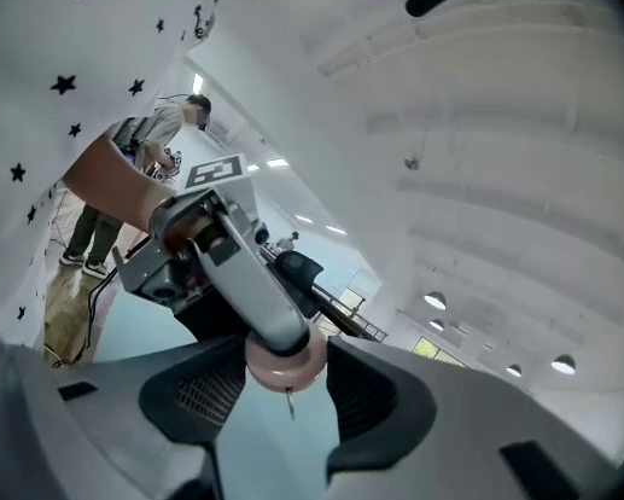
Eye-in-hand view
**Question:** How far away from the viewer does the pink case near x=286, y=361 sit in m? Use a full sentence.
**Answer:** The depth of the pink case near x=286, y=361 is 0.11 metres.

**Question:** I want to know how far pixel x=301, y=401 is from the camera. Give it in m. Use a full sentence.
**Answer:** The camera's distance to pixel x=301, y=401 comes out to 0.48 metres.

**Question:** Which is farther out, pixel x=392, y=214 or pixel x=452, y=174? Use a full sentence.
**Answer:** Between pixel x=392, y=214 and pixel x=452, y=174, the more distant from the lens is pixel x=392, y=214.

